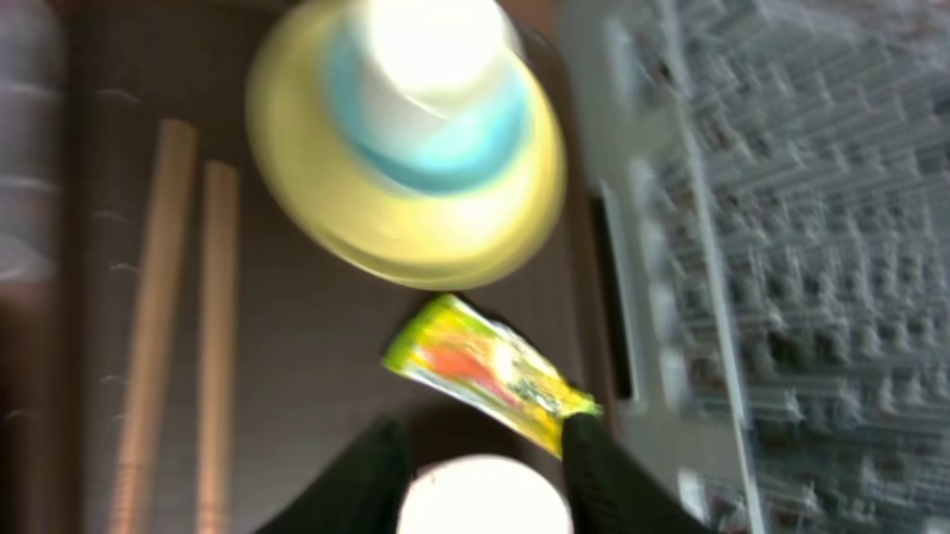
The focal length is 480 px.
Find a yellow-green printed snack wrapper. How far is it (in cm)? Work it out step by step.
Location: (456, 350)
Opposite edges: (478, 408), (520, 337)
Size in the image = √((520 − 478)² + (408 − 337)²) = 82 px
Physical size ≈ 5.1 cm
Depth = focal length × physical size / size in the image = 480 × 5.1 / 82 = 29.9 cm
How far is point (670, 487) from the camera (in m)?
0.285
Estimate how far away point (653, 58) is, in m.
0.292
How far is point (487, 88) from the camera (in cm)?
22.3
